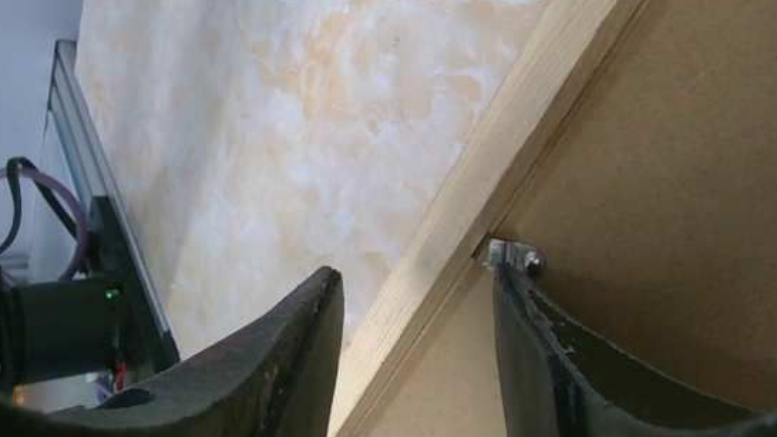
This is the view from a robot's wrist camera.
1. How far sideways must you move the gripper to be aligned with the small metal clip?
Right by 25 millimetres.
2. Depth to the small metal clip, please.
149 millimetres.
